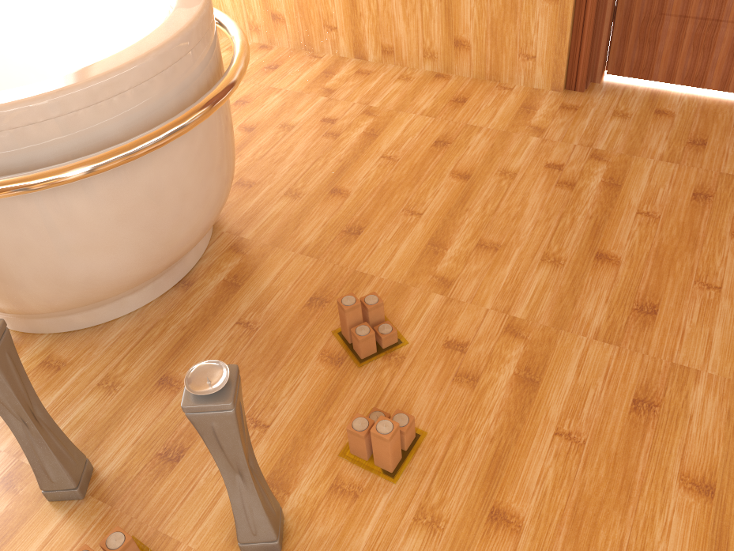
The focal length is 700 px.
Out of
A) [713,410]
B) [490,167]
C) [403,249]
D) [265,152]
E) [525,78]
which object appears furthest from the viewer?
[525,78]

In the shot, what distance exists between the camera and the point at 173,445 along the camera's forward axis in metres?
1.55

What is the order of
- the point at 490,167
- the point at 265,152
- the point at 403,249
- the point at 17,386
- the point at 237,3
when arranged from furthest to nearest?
the point at 237,3, the point at 265,152, the point at 490,167, the point at 403,249, the point at 17,386

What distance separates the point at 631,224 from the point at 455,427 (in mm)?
870

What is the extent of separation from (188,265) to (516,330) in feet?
3.00

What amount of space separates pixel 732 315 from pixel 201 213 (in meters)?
1.33

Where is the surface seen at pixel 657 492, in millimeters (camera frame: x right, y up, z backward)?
(572, -427, -1370)

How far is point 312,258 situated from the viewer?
77.9 inches

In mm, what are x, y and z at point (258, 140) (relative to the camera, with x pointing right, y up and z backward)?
(-382, 478, -2481)

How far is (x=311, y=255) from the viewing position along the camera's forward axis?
6.53 ft

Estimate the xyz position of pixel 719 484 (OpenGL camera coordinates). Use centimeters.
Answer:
(70, -41, -137)

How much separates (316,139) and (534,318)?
43.2 inches

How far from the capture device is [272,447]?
1.52 metres

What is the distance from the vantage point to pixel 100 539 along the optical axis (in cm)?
140

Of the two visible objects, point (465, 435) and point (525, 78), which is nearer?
point (465, 435)

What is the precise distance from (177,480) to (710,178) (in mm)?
1738

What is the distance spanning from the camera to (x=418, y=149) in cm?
236

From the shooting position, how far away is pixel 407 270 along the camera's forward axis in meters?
1.91

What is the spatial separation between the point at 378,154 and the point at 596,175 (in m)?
0.71

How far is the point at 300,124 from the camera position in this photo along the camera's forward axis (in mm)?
2542

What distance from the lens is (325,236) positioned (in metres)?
2.05

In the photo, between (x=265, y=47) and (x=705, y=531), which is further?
(x=265, y=47)

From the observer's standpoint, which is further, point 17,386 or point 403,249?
point 403,249
